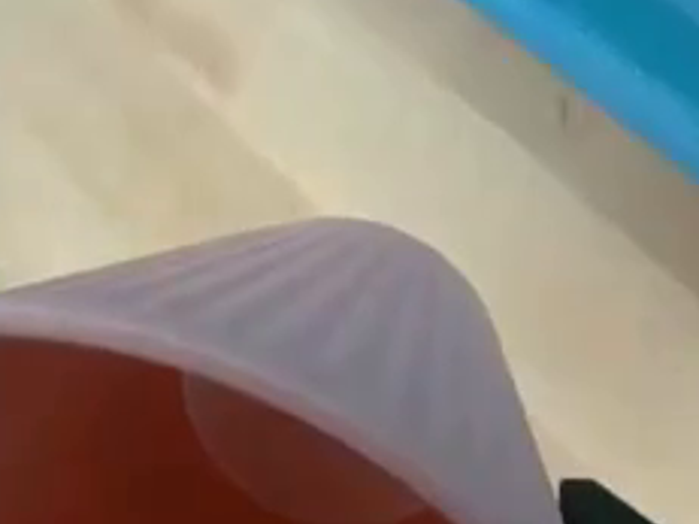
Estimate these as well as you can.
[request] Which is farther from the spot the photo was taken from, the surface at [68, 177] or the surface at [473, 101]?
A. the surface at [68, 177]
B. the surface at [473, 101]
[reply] A. the surface at [68, 177]
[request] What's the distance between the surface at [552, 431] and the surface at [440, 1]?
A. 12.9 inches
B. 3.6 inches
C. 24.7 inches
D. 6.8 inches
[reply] B. 3.6 inches
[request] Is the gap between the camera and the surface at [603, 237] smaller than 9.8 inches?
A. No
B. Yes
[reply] B. Yes
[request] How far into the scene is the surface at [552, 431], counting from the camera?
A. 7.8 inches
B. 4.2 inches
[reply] A. 7.8 inches
